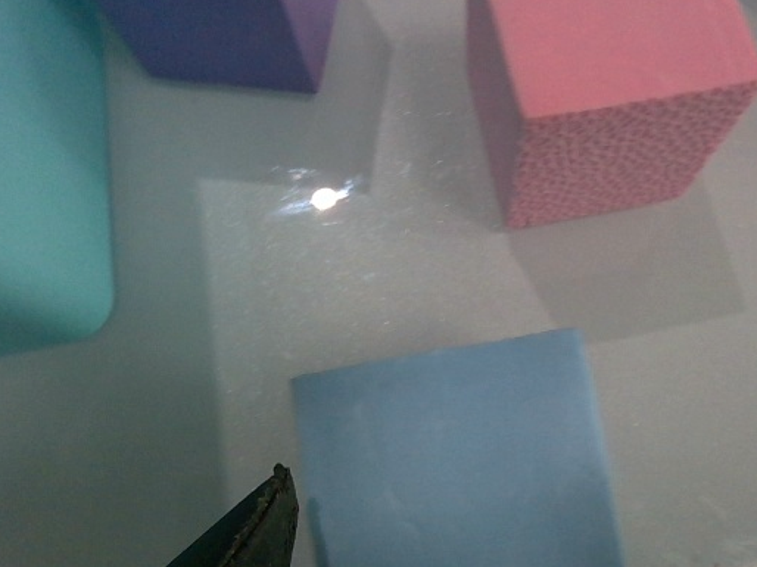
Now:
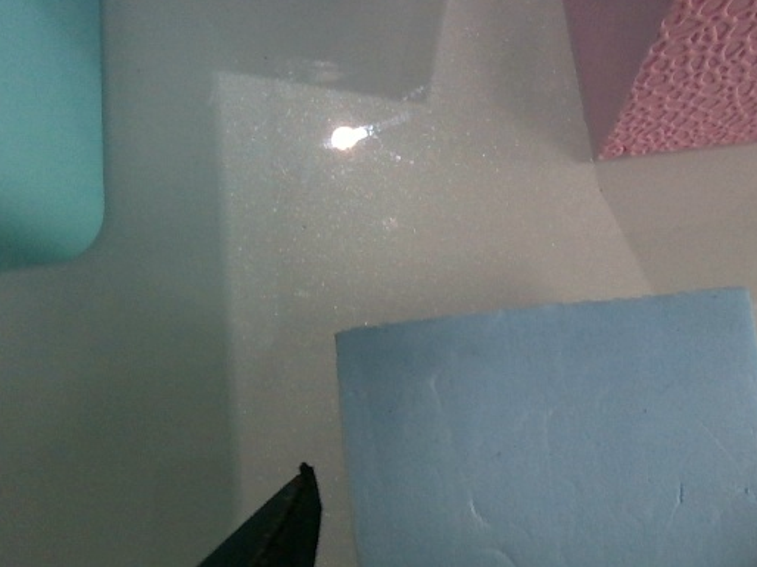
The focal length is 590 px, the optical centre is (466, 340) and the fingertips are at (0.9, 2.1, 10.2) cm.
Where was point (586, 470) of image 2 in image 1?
[468, 463]
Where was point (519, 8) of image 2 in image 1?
[440, 113]
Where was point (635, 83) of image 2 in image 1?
[515, 178]
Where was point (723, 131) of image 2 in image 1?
[601, 203]
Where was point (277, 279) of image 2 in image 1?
[253, 341]
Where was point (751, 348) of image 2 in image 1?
[583, 370]
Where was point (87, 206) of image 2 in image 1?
[100, 295]
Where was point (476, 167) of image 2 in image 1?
[410, 241]
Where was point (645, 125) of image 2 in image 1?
[535, 204]
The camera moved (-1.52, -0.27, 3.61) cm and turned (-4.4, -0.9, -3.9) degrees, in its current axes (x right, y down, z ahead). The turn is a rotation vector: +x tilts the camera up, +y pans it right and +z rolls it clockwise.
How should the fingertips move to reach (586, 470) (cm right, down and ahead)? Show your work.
In image 1: (468, 463)
Lens distortion: small
Without the rotation = (468, 463) rotated by (4.4, 0.9, 3.9) degrees = (470, 417)
Shift in x = 470 - 586 = -116 px
Pixels from centre = 470 - 466 = 4 px
Depth = (focal length × move right - pixels from centre × move ahead) / shift = (590 × (-1.52) - 4 × 3.61) / (-116) = (-896.8 - 14.44) / (-116) = -911.24 / (-116) = 7.9 cm
Right of the camera = (x - centre x) × depth / focal length = (586 - 466) × 7.9 / 590 = 1.6 cm
Down from the camera = (y - centre y) × depth / focal length = (470 - 340) × 7.9 / 590 = 1.7 cm
Offset = (right, down, depth) - fingertips = (1.6, 1.7, 7.9) - (0.9, 2.1, 10.2) = (0.7, -0.4, -2.3) cm
Is that point where the fingertips would close? maybe
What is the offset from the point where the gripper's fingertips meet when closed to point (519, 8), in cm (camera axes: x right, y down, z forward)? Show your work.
In image 1: (440, 113)
Lens distortion: small
Without the rotation = (440, 113) rotated by (4.4, 0.9, 3.9) degrees = (466, 58)
Shift in x = 466 - 519 = -53 px
Pixels from centre = 466 - 466 = 0 px
Depth = (focal length × move right - pixels from centre × move ahead) / shift = (590 × (-1.52) - 0 × 3.61) / (-53) = (-896.8 - 0) / (-53) = -896.8 / (-53) = 16.9 cm
Right of the camera = (x - centre x) × depth / focal length = (519 - 466) × 16.9 / 590 = 1.5 cm
Down from the camera = (y - centre y) × depth / focal length = (8 - 340) × 16.9 / 590 = -9.5 cm
Offset = (right, down, depth) - fingertips = (1.5, -9.5, 16.9) - (0.9, 2.1, 10.2) = (0.6, -11.6, 6.7) cm
Is that point where the fingertips would close? no
